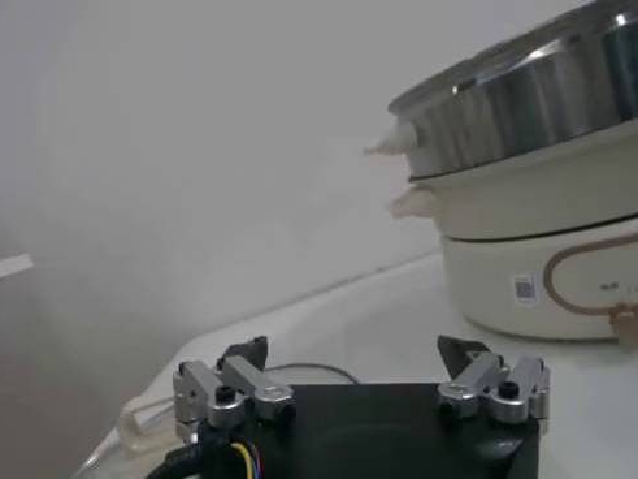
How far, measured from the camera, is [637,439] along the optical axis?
0.694ft

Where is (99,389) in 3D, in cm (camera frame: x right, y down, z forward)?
(-39.3, 26.9, 76.8)

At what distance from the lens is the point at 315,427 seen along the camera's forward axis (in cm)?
14.9

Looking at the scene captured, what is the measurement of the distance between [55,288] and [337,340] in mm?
528

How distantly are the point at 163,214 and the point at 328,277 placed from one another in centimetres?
29.4

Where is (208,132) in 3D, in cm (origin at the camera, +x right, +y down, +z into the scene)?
(-17.6, -17.1, 69.0)

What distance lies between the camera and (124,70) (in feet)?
2.21

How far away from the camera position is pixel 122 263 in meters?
0.73

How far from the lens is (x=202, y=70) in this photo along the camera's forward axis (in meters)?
0.67

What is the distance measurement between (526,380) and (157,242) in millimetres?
664

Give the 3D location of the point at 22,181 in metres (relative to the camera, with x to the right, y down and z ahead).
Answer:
(-0.482, -0.094, 0.705)

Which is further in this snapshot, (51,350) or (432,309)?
(51,350)

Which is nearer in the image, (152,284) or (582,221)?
(582,221)

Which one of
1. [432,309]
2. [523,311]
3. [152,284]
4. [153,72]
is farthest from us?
[152,284]

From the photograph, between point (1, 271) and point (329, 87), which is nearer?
point (1, 271)

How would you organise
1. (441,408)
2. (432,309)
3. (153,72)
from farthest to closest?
(153,72), (432,309), (441,408)

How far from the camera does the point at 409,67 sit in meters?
0.67

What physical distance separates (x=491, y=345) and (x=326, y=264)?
0.39 metres

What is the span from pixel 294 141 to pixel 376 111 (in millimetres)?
139

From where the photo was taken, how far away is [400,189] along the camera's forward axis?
2.305 feet

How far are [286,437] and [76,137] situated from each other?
0.70m

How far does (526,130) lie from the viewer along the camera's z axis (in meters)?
0.27

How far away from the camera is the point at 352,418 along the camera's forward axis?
0.15 meters
